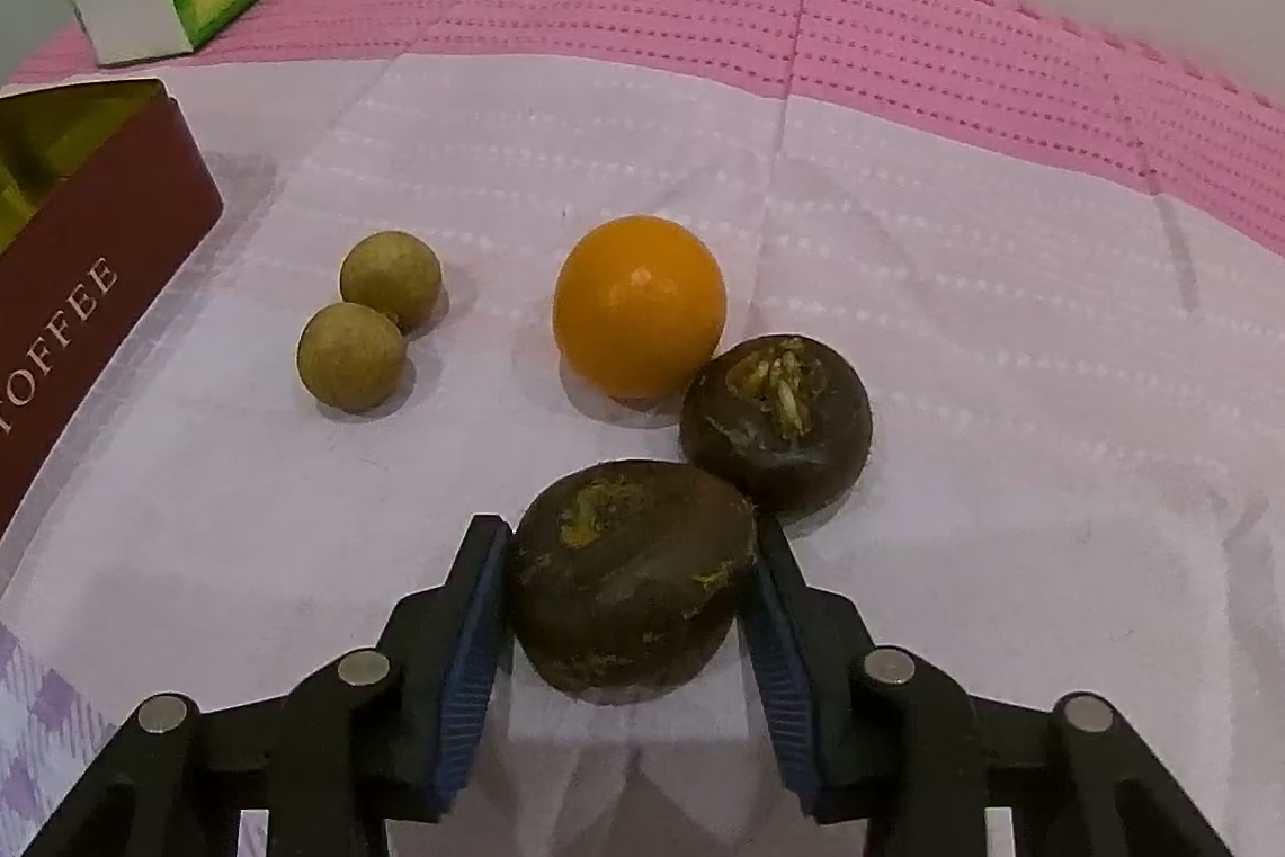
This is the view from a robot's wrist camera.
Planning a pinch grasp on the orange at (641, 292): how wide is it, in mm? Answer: 33 millimeters
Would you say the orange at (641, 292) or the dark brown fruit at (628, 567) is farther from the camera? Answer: the orange
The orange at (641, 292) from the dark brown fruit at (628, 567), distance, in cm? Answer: 5.4 centimeters
